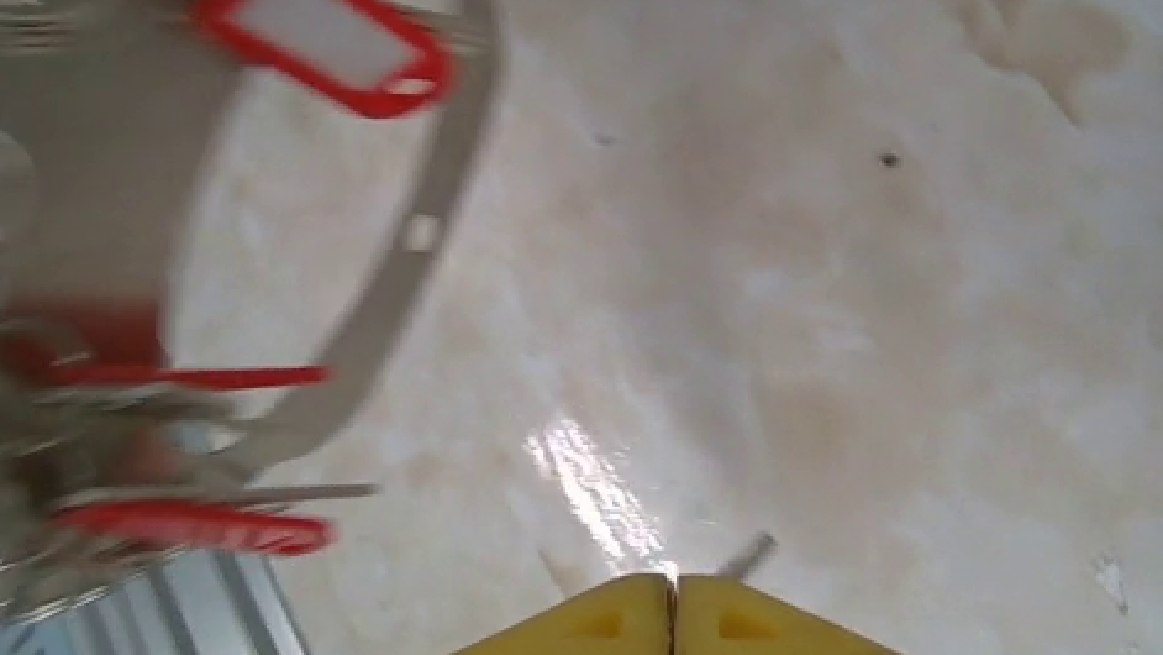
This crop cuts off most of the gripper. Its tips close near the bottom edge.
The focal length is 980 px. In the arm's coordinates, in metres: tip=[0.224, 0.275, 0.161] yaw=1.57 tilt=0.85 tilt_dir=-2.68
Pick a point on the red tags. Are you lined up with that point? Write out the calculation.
Red tags: at (329, 28)
Going straight down, the gripper lands at: (964, 579)
Gap right in the image ~ -0.067 m
Gap up in the image ~ 0.087 m
Image right, in the arm's axes = (cos(yaw), sin(yaw)) = (cos(1.57), sin(1.57)) = (0.001, 1.000)
Image up, in the arm's axes = (-sin(yaw), cos(yaw)) = (-1.000, 0.001)
Move = gap right * image right + gap up * image up = -0.067 * (0.001, 1.000) + 0.087 * (-1.000, 0.001) = (-0.087, -0.067) m
New position = tip + move = (0.224, 0.275) + (-0.087, -0.067) = (0.137, 0.208) m
Length of the move = sqrt((-0.087)**2 + (-0.067)**2) = 0.110 m
Lined up (within 0.02 m)? 0.110 >= 0.02, so no
